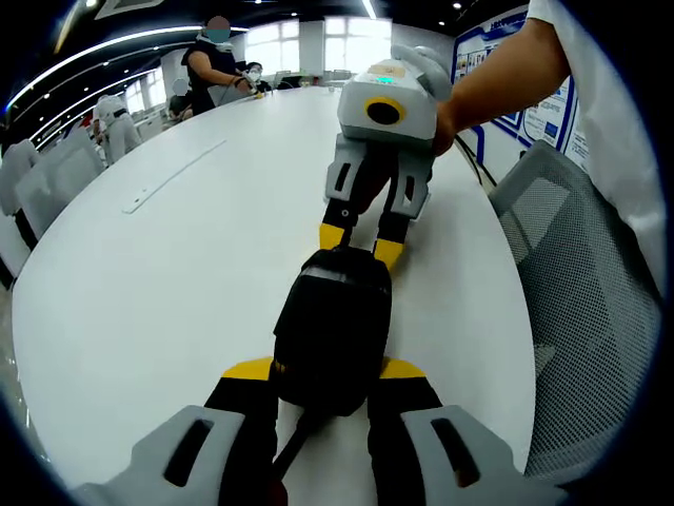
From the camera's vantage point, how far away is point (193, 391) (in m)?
0.117

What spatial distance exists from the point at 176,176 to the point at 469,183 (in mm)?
561

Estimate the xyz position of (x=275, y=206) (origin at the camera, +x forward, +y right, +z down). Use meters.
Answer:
(0.262, -0.070, -0.063)

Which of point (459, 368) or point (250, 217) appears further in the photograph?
point (250, 217)

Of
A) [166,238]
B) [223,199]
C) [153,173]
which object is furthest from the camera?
[153,173]

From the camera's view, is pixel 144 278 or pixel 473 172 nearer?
pixel 144 278

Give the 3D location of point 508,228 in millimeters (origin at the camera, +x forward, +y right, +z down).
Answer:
(285, 295, -49)

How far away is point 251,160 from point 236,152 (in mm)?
76

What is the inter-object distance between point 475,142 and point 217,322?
3275 mm

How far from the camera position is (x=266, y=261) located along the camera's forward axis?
203 millimetres

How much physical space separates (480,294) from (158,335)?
303mm

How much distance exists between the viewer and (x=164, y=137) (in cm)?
61.5

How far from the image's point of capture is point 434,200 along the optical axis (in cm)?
28.6

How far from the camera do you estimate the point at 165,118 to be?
2044mm

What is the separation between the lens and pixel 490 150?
1944 mm

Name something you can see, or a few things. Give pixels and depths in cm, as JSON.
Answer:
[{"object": "case", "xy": [332, 328], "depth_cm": 7.7}]

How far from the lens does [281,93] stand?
1.165 meters

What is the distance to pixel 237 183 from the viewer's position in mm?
303
